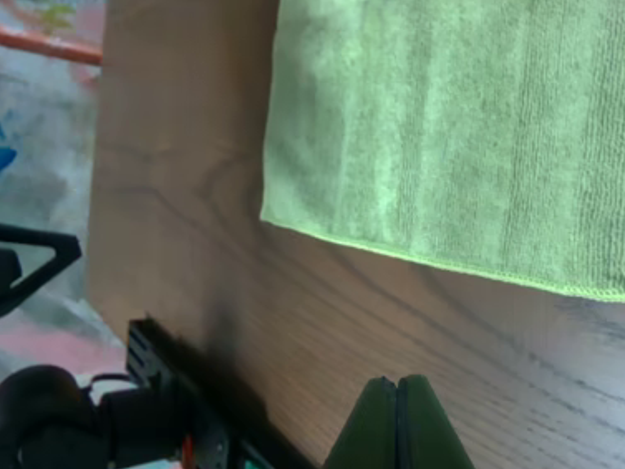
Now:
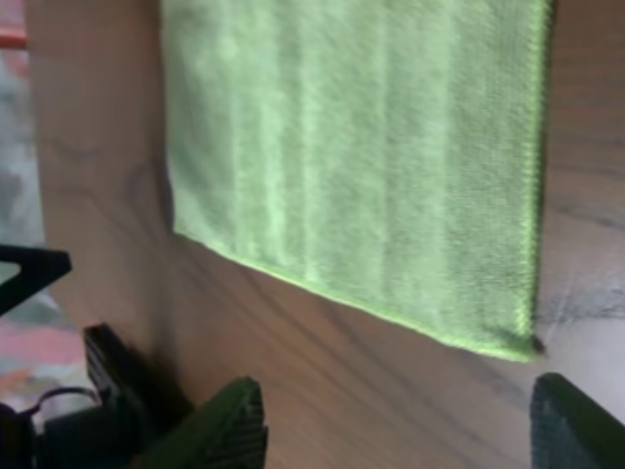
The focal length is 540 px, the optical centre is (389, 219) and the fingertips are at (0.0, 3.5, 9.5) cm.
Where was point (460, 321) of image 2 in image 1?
[585, 270]
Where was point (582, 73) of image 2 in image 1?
out of view
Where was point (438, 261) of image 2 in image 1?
[565, 220]
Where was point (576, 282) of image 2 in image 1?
out of view
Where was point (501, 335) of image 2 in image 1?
[623, 282]
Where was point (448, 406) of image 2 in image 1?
[554, 358]
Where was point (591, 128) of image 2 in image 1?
out of view
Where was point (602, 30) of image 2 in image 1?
out of view
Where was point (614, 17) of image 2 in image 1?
out of view
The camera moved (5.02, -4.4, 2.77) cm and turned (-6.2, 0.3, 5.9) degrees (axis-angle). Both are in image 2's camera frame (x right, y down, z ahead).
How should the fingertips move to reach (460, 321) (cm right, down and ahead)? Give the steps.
In image 1: (585, 270)
Lens distortion: small
Corrected for the turn = (585, 270) rotated by (6.2, -0.3, -5.9) degrees = (583, 191)
Parallax in y = 191 - 321 = -130 px
Pixels from centre = 191 - 219 = -28 px
Depth = (focal length × move down - pixels from centre × move ahead) / parallax = (540 × (-4.4) - (-28) × 2.77) / (-130) = (-2376 - (-77.56)) / (-130) = -2298.44 / (-130) = 17.7 cm
Right of the camera = (x - centre x) × depth / focal length = (460 - 389) × 17.7 / 540 = 2.3 cm
Down from the camera = (y - centre y) × depth / focal length = (321 - 219) × 17.7 / 540 = 3.3 cm
Offset = (right, down, depth) - fingertips = (2.3, 3.3, 17.7) - (0.0, 3.5, 9.5) = (2.3, -0.2, 8.2) cm
Is that point where the fingertips would close? no
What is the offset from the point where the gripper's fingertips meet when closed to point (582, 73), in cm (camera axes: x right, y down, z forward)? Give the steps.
In image 1: out of view, so can't triangulate
Depth ≈ 14.5 cm
Right of the camera = (x - centre x) × depth / focal length = (582 - 389) × 14.5 / 540 = 5.2 cm
Down from the camera = (y - centre y) × depth / focal length = (73 - 219) × 14.5 / 540 = -3.9 cm
Offset = (right, down, depth) - fingertips = (5.2, -3.9, 14.5) - (0.0, 3.5, 9.5) = (5.2, -7.4, 5.0) cm
Is that point where the fingertips would close? no
